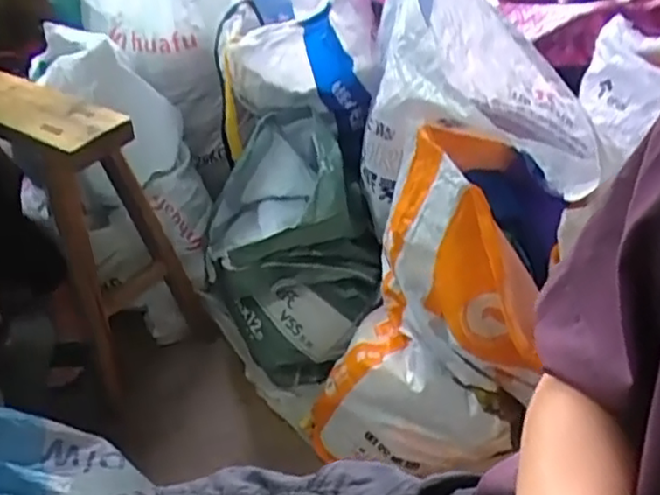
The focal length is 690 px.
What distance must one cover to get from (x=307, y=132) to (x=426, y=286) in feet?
1.689

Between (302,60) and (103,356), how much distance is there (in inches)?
29.47

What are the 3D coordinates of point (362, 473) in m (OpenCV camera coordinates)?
(0.025, 0.176, 0.536)

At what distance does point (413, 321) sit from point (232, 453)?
62.7 centimetres

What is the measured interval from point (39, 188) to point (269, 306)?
65.7 cm

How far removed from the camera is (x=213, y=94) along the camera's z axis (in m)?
1.852

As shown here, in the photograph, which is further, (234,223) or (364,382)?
(234,223)

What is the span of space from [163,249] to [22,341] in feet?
1.576

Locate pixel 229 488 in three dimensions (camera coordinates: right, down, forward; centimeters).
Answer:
(-8.2, 19.5, 55.4)

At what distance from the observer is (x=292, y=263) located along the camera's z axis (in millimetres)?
1390

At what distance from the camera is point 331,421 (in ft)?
4.131

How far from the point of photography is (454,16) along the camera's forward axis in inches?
44.79

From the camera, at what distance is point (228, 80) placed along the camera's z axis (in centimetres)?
148.2

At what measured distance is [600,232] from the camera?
382 mm

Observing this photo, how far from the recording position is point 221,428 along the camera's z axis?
153.8 centimetres

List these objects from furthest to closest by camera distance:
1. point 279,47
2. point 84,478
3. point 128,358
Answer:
point 128,358 > point 279,47 > point 84,478

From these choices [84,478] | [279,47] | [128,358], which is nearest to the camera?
[84,478]

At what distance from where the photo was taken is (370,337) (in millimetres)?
1212

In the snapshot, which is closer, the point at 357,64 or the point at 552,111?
the point at 552,111

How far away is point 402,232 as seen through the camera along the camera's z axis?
3.530 ft

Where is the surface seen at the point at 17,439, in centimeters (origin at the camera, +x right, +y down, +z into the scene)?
(-54.0, 33.1, 116.1)

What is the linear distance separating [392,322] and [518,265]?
273 millimetres

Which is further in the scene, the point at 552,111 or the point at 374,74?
the point at 374,74
